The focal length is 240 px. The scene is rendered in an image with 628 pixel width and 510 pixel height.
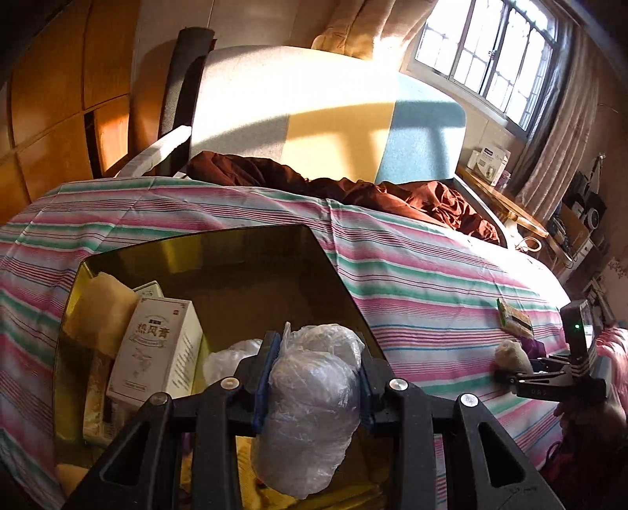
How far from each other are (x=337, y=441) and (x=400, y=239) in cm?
37.0

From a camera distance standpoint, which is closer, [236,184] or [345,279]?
[345,279]

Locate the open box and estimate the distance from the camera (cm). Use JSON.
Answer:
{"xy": [220, 251], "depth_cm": 26.4}

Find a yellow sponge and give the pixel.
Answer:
(102, 310)

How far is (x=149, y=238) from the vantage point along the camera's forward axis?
0.945ft

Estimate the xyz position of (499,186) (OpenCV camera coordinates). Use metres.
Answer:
(1.140, -0.540, 1.070)

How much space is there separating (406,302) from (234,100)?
0.89 m

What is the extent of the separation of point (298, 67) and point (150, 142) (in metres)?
0.86

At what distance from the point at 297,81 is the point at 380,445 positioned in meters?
1.00

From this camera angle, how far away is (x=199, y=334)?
205mm

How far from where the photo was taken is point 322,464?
0.07 meters

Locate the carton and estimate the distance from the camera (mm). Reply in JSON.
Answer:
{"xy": [157, 345], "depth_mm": 147}

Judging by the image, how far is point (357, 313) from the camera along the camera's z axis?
20.4 cm

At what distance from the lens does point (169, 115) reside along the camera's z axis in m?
0.72

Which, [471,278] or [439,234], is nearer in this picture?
[471,278]

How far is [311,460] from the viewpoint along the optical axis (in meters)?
0.07

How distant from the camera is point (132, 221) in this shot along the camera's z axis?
12.02 inches

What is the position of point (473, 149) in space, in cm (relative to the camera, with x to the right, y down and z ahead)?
(99.4, -77.3, 109.6)

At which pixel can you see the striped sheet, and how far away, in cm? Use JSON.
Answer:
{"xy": [412, 283], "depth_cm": 32.9}

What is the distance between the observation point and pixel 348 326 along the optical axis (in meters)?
0.22

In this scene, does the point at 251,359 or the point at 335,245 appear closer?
the point at 251,359
